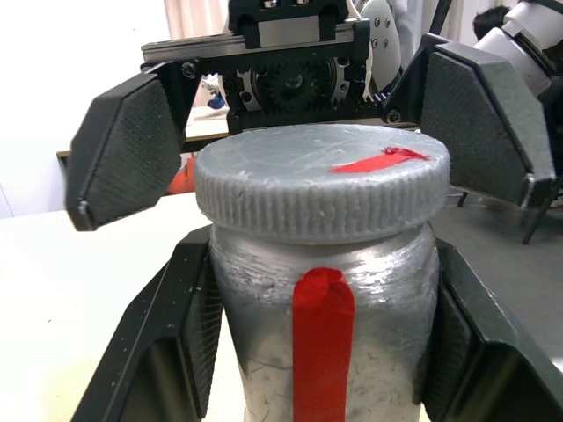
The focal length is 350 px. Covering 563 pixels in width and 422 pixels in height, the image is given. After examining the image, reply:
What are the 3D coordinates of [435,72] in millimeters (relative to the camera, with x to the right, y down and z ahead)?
(37, -33, 84)

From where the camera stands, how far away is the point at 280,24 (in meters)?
0.11

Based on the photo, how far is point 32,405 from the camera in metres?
0.27

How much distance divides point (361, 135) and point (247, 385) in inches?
2.30

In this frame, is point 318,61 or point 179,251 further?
point 318,61

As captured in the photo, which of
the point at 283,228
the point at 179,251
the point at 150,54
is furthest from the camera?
the point at 150,54

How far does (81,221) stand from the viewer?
61mm

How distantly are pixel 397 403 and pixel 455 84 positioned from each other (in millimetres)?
67

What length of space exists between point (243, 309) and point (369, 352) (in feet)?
0.08

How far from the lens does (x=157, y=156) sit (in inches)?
3.47

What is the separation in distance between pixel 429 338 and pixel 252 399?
1.52 inches

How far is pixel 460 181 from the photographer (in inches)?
3.02

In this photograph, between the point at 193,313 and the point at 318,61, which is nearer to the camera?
the point at 193,313

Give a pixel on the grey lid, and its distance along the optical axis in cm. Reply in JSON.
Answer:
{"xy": [321, 198], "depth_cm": 5.3}

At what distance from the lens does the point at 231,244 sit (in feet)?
0.21

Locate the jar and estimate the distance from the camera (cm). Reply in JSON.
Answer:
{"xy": [321, 291], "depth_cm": 5.8}

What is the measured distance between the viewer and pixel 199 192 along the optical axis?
0.210ft

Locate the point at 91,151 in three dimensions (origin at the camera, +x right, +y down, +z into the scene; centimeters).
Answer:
(-3.5, -1.1, 6.4)

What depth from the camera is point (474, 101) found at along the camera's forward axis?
6.9 centimetres
